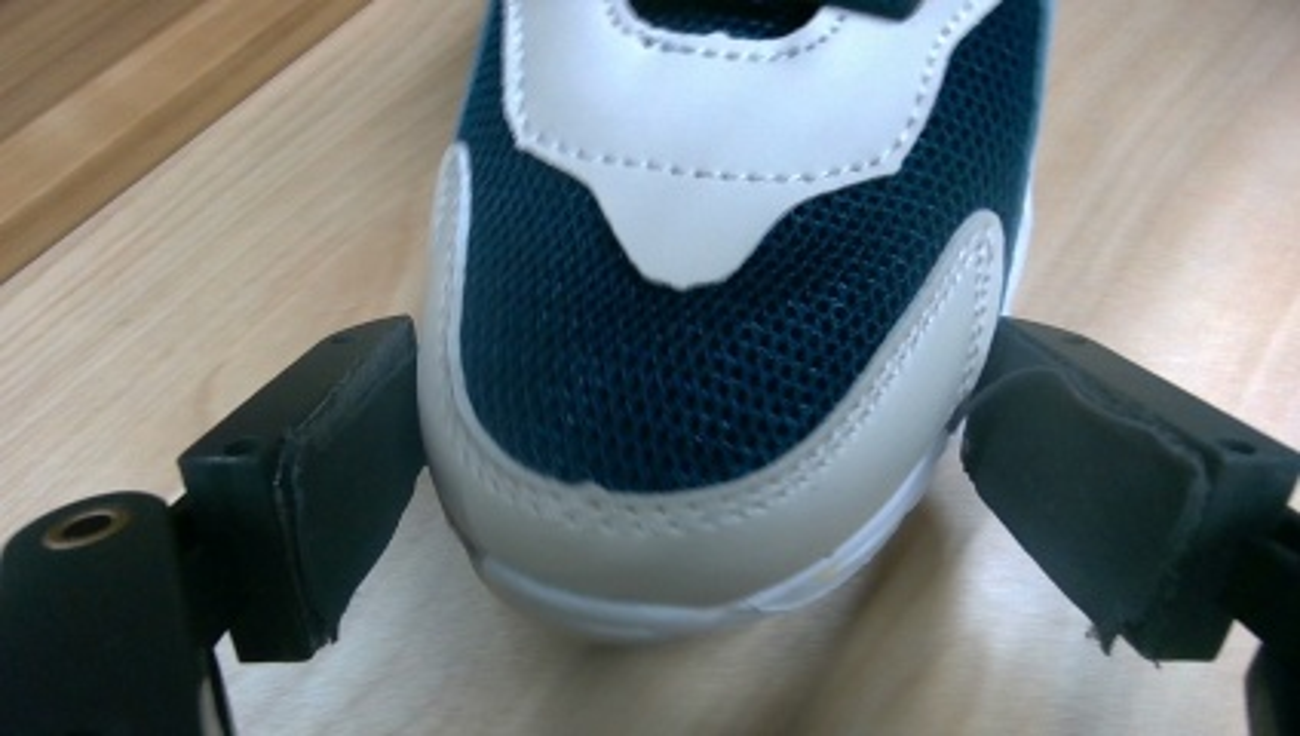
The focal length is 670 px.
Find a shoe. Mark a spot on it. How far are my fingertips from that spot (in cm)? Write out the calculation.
Where the fingertips would meet: pixel (710, 406), depth: about 11.2 cm
Shoe: pixel (734, 203), depth: about 8.1 cm
Forward = object depth - fingertip depth = 8.1 - 11.2 = -3.1 cm
Right of the fingertips: about 0.0 cm
Down from the fingertips: about -2.7 cm
Distance = sqrt(forward^2 + right^2 + down^2) = sqrt((-3.1)^2 + 0.0^2 + (-2.7)^2) = 4.1 cm
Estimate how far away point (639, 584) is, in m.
0.076
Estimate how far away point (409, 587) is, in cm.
10.7
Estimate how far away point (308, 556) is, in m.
0.066
